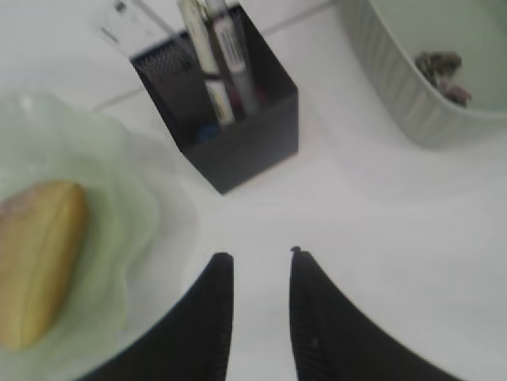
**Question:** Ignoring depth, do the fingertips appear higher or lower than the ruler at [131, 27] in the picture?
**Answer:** Lower

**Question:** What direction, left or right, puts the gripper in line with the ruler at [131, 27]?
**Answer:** Left

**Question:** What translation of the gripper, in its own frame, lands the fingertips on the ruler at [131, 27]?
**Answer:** Left by 0.068 m, then up by 0.072 m, then forward by 0.121 m

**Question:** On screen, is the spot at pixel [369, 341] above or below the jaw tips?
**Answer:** Below

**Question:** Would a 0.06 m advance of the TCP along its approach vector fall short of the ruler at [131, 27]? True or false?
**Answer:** True

